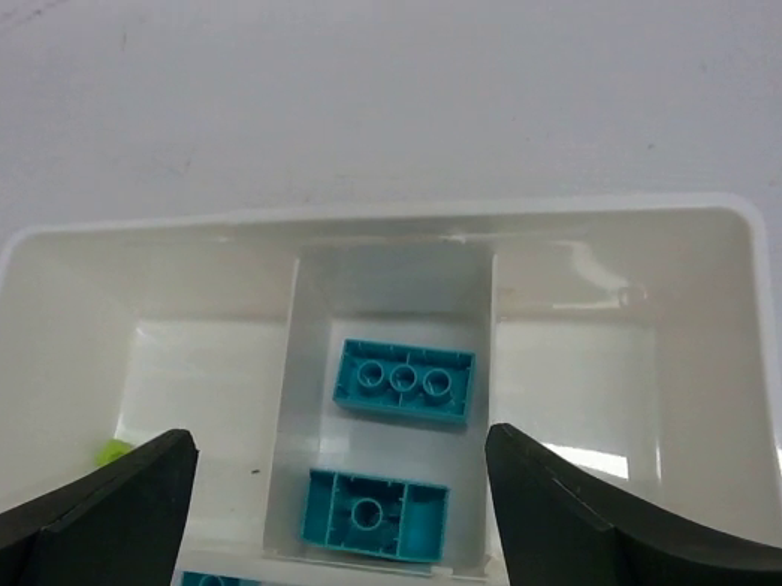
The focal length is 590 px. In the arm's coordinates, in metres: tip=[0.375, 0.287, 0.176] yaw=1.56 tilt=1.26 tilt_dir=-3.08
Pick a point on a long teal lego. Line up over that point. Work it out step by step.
Long teal lego: at (376, 516)
Spot straight below the gripper: (406, 499)
Offset right in the picture ≈ -0.014 m
Offset up in the picture ≈ -0.005 m
Picture right, in the arm's axes = (cos(yaw), sin(yaw)) = (cos(1.56), sin(1.56)) = (0.011, 1.000)
Picture up, in the arm's axes = (-sin(yaw), cos(yaw)) = (-1.000, 0.011)
Move = offset right × picture right + offset up × picture up = -0.014 × (0.011, 1.000) + (-0.005) × (-1.000, 0.011) = (0.005, -0.014) m
Goal = tip + move = (0.375, 0.287) + (0.005, -0.014) = (0.380, 0.273) m
Distance to move = √(0.005² + (-0.014)²) = 0.015 m
Lined up already (within 0.02 m)? 0.015 < 0.02, so yes
